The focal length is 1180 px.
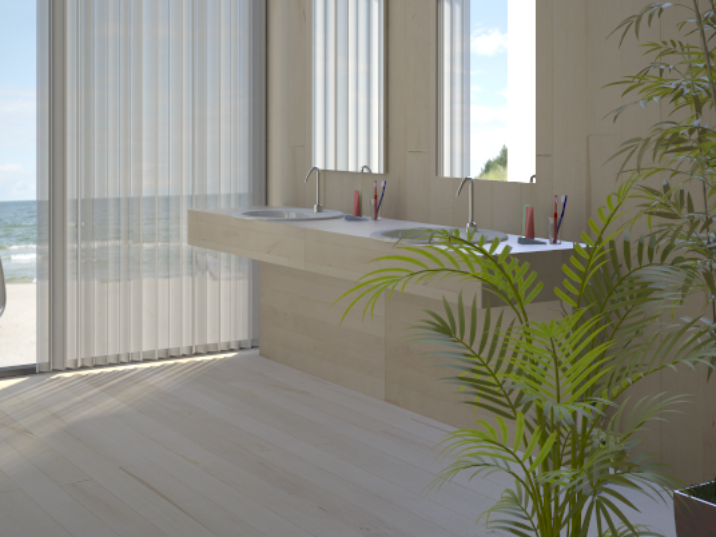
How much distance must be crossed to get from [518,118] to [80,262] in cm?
242

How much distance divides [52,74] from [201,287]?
4.30ft

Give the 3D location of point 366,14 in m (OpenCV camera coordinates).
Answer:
(0.04, -1.17, 5.36)

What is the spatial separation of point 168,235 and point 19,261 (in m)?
10.3

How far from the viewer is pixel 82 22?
5689 millimetres

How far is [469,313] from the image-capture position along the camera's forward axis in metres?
4.66

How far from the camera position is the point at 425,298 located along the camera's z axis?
4.91 meters

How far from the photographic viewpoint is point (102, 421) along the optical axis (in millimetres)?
4947

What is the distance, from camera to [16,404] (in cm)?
525

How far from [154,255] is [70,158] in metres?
0.64

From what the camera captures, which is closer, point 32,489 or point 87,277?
point 32,489

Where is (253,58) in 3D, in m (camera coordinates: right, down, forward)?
(-0.55, -1.10, 6.16)

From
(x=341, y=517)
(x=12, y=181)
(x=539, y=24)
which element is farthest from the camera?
(x=12, y=181)

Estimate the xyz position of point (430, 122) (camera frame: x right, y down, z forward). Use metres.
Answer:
(0.31, -0.63, 5.02)

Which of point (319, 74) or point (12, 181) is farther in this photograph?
point (12, 181)

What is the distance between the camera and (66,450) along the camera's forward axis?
453 cm

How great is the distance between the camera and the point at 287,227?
5058 mm

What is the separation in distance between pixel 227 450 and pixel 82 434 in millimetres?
637

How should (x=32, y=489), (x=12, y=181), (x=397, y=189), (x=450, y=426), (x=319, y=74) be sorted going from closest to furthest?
(x=32, y=489) → (x=450, y=426) → (x=397, y=189) → (x=319, y=74) → (x=12, y=181)

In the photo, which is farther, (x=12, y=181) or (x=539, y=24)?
(x=12, y=181)

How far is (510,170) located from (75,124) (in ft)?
7.38

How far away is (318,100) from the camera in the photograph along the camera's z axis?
19.0ft

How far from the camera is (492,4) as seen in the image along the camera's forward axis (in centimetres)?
461
